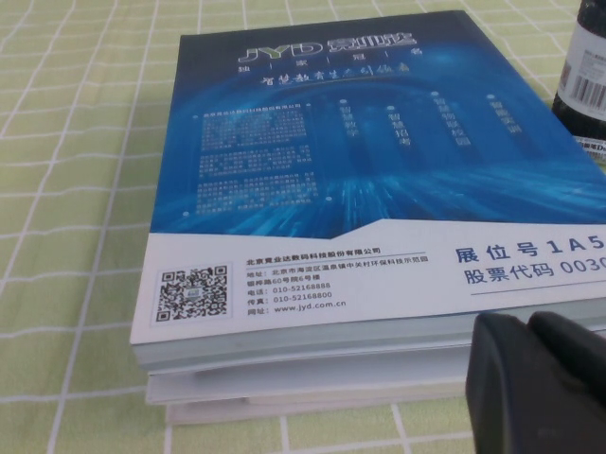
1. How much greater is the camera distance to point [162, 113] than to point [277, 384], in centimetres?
Around 21.0 cm, I think.
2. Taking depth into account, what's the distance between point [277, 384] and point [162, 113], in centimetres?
That's roughly 27.9 cm.
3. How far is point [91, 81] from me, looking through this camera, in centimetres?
Its depth is about 49.3 cm.
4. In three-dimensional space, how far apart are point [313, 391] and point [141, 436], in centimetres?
It's about 7.4 cm.
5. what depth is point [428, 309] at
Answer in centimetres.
Close to 21.6 cm.
